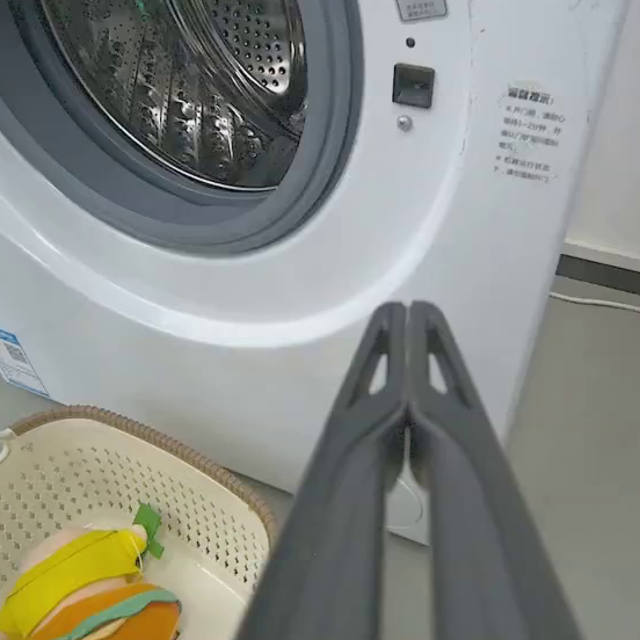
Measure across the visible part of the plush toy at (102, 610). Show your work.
Actual size ≈ 15.5 cm
Opposite edges: (1, 610), (180, 610)
Size in pixels = 180 - 1 = 179 px
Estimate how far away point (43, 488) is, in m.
0.557
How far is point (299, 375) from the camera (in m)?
0.464
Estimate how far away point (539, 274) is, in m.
0.327
